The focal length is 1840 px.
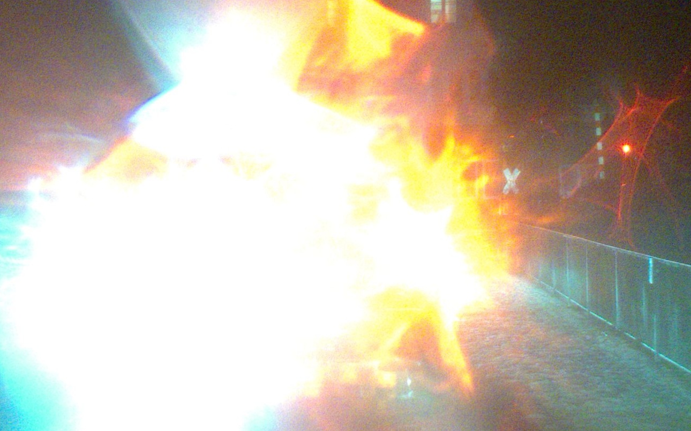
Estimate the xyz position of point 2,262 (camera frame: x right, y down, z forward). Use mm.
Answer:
(-6378, 872, 34172)

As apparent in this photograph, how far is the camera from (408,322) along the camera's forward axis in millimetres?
13310

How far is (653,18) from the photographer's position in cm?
3432

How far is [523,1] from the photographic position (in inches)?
1339

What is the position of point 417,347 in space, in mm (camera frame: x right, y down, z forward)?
(519, 951, 13238)

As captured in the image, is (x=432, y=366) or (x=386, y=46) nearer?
(x=432, y=366)

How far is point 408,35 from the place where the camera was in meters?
73.1

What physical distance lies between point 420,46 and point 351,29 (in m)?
2.93

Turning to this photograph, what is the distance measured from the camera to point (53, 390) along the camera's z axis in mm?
14349

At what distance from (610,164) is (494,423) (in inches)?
1511

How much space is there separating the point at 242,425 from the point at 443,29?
60.6 m

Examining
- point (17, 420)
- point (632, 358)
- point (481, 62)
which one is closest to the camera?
point (17, 420)

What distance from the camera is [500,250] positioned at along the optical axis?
5014 centimetres

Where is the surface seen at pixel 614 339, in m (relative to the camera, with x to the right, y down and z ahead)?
(2.68, 1.23, 18.24)

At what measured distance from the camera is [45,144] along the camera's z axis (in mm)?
74429

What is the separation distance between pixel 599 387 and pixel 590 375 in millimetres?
771

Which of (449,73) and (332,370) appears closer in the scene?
(332,370)

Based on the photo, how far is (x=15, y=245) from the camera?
35465 millimetres

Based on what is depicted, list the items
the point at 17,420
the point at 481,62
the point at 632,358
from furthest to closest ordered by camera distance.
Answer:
the point at 481,62 > the point at 632,358 > the point at 17,420

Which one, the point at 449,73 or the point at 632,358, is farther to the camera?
the point at 449,73

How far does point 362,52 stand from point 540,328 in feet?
175

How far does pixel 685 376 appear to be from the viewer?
15068 mm

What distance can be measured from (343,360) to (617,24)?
903 inches
